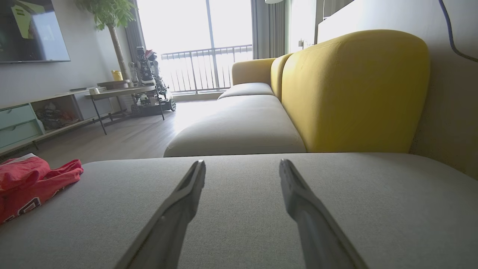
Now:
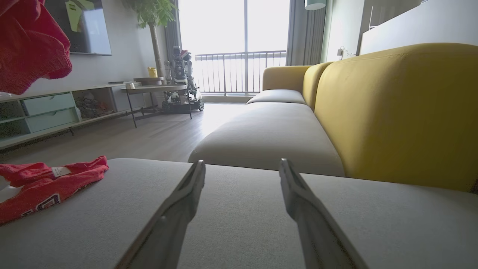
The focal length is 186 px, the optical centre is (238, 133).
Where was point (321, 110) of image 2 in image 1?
[286, 99]
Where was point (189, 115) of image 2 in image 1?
[161, 116]
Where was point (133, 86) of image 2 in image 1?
[97, 92]
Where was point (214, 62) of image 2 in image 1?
[181, 60]
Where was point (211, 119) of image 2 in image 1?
[184, 118]
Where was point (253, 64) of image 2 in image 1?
[221, 59]
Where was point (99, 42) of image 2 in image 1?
[54, 48]
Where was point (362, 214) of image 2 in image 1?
[311, 176]
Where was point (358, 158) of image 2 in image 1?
[314, 135]
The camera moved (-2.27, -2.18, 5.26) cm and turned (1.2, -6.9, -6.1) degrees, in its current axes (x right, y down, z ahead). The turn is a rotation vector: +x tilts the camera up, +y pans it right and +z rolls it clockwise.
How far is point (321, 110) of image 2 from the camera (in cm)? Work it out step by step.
Match in image 1: (286, 99)
Lens distortion: small
With the camera's turn undone = (286, 99) rotated by (-1.2, 6.9, 6.1) degrees = (314, 108)
Shift in x = 314 − 321 = -7 px, too small to triangulate
Depth by eye ≈ 112.2 cm
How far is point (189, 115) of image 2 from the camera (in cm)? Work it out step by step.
Match in image 1: (161, 116)
Lens distortion: small
With the camera's turn undone = (161, 116) rotated by (-1.2, 6.9, 6.1) degrees = (188, 114)
Shift in x = 188 − 189 = -1 px, too small to triangulate
Depth by eye ≈ 261.3 cm
